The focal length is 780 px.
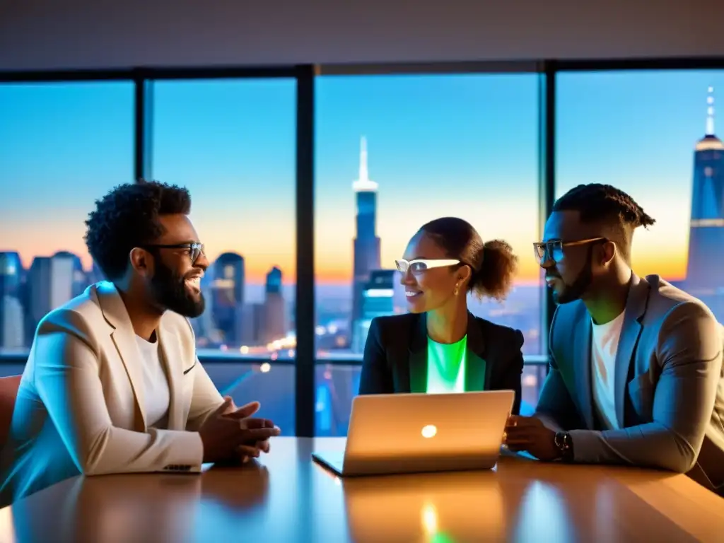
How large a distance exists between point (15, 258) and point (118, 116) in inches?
47.7

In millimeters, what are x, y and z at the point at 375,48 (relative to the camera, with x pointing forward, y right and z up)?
(4484, 75, 1283)

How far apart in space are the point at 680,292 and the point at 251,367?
319cm

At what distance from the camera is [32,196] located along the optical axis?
207 inches

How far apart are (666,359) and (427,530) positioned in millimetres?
1104

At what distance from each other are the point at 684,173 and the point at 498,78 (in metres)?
1.31

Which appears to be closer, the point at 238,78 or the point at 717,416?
the point at 717,416

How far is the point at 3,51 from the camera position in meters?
4.61

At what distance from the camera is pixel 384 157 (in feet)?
16.5

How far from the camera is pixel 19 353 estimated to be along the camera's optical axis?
17.2ft

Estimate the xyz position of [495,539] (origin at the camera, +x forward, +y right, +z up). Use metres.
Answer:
(1.49, 0.25, -0.51)

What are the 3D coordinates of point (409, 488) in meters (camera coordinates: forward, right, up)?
(1.87, 0.11, -0.52)

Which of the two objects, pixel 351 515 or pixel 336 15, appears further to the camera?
pixel 336 15

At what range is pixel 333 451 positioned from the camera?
88.1 inches

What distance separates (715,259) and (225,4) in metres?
3.37

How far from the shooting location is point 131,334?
2.37 metres

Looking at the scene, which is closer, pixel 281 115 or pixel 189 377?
pixel 189 377

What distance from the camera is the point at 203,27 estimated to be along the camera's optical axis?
165 inches

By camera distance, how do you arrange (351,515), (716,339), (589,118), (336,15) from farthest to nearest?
1. (589,118)
2. (336,15)
3. (716,339)
4. (351,515)

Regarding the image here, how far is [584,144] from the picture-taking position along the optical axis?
492 cm

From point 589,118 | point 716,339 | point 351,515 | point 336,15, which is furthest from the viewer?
point 589,118

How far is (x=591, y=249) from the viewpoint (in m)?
2.59

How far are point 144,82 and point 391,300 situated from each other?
6.96 feet
